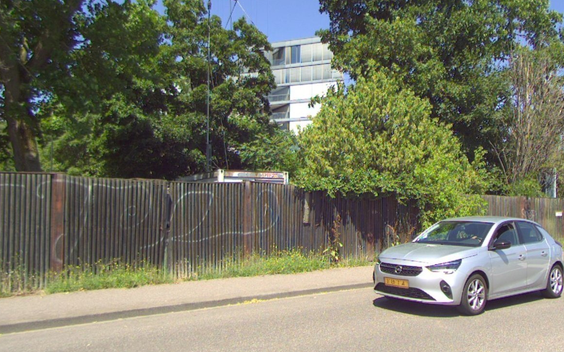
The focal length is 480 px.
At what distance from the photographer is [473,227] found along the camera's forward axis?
30.9 feet

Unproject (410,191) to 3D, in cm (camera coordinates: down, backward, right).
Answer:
(46, -1402, 382)

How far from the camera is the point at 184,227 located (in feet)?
33.5

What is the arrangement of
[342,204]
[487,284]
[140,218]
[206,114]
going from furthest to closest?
1. [206,114]
2. [342,204]
3. [140,218]
4. [487,284]

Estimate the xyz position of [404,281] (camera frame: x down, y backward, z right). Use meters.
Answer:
(1.69, -7.71, 2.04)

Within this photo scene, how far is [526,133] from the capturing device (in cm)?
2226

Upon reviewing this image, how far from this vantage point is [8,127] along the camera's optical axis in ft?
54.9

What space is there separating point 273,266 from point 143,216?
3.06m

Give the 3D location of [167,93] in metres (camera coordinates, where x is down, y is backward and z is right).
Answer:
(-4.84, -29.87, -7.00)

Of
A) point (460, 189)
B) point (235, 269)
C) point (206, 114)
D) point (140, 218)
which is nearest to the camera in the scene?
point (140, 218)

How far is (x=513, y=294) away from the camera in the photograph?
27.1 feet

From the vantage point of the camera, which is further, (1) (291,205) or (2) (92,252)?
(1) (291,205)

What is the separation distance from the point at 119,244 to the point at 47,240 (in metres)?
1.27

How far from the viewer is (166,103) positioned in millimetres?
32723

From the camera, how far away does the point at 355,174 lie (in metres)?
12.8

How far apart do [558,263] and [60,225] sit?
9283mm

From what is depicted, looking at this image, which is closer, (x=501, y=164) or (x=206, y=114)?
(x=501, y=164)

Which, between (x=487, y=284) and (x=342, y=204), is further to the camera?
(x=342, y=204)

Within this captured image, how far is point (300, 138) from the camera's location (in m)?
17.4

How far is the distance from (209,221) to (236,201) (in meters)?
0.80

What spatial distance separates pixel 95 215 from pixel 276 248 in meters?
4.08

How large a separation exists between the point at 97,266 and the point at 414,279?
5.89 metres

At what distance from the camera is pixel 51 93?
15.0 meters
